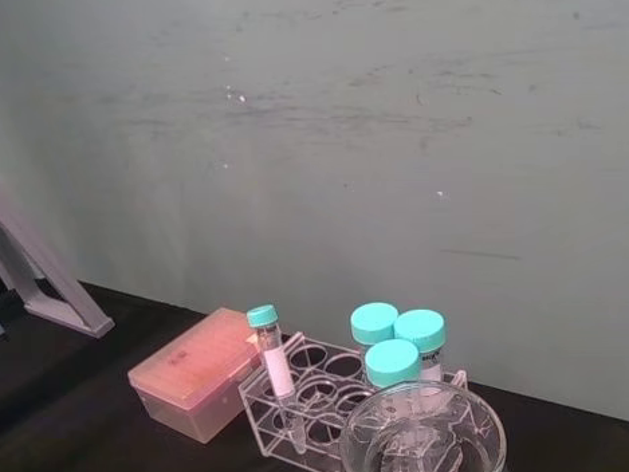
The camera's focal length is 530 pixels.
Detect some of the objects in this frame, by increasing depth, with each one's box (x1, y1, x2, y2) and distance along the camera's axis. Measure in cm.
tube with teal cap: [365, 339, 421, 389], 32.1 cm
tube with teal cap: [394, 310, 447, 381], 34.3 cm
tube with teal cap: [350, 302, 398, 359], 35.9 cm
tube with teal cap: [247, 304, 306, 455], 38.9 cm
pink plastic box: [129, 308, 260, 444], 43.9 cm

